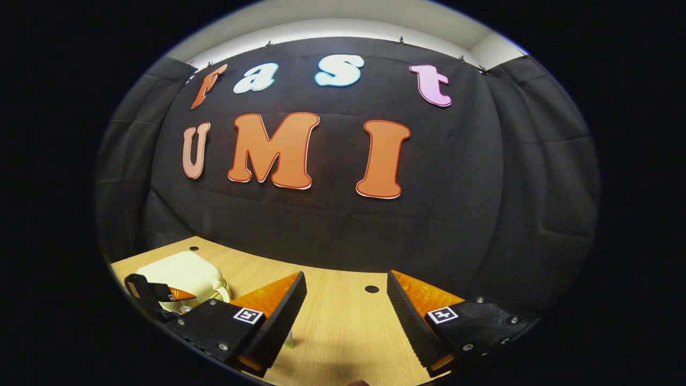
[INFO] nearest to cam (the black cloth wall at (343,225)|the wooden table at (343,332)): The wooden table.
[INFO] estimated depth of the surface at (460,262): 61.3 cm.
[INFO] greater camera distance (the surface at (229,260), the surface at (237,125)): The surface at (229,260).
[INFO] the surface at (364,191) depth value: 55.8 cm.
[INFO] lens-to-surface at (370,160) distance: 52.6 cm.
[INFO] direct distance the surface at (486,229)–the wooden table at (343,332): 70.1 cm.
